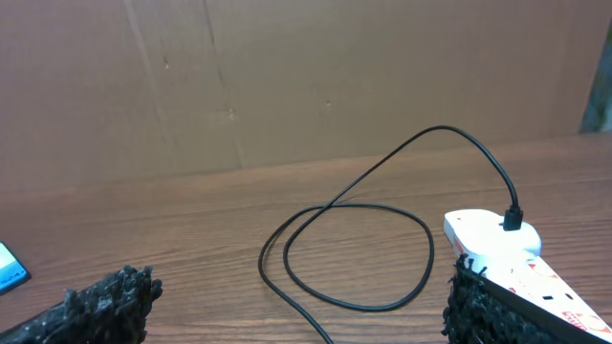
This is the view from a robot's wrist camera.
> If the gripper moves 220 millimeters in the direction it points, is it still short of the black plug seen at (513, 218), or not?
No
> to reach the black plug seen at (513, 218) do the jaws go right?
Yes
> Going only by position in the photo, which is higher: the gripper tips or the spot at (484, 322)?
The gripper tips
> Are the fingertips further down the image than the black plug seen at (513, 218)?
Yes
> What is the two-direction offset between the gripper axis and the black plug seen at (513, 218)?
Right by 190 millimeters, down by 85 millimeters
